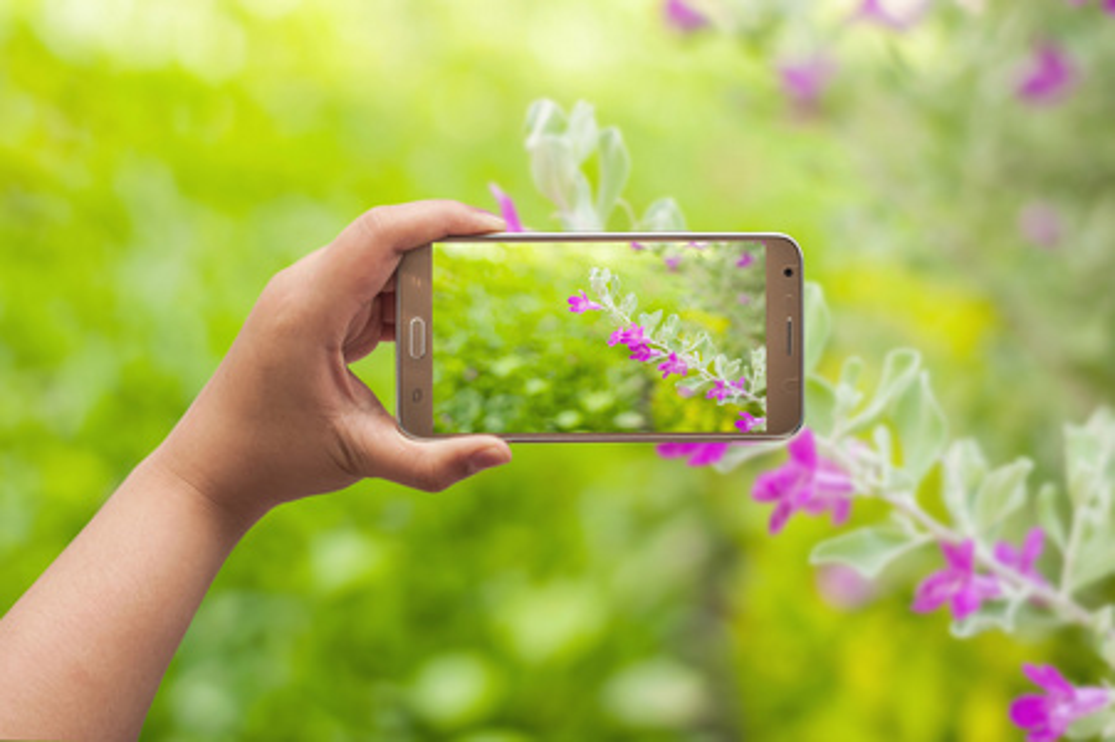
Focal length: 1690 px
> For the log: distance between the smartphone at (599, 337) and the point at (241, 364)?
About 13.3cm.
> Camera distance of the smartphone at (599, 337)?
About 63.4cm.
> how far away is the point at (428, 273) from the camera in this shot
About 62.5cm.
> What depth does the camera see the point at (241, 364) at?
About 59.9cm.
